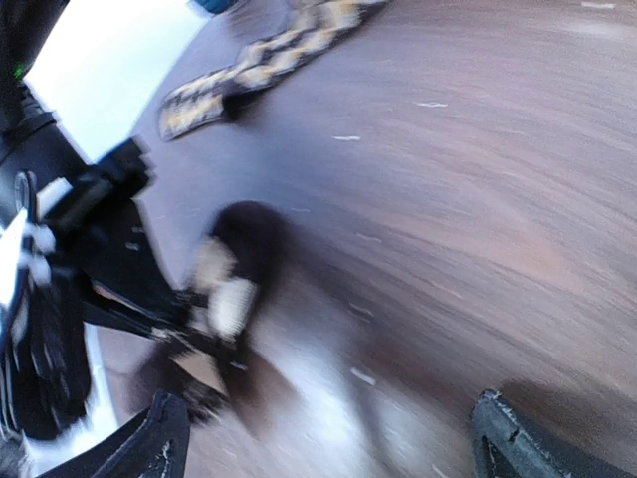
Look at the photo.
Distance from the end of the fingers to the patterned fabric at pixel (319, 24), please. Approx. 24.5 cm.
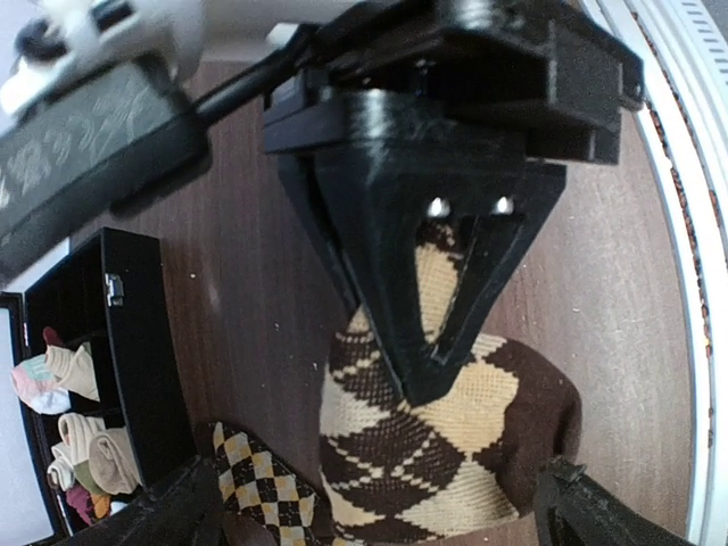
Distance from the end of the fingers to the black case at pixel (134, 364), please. Approx. 30.4 cm.
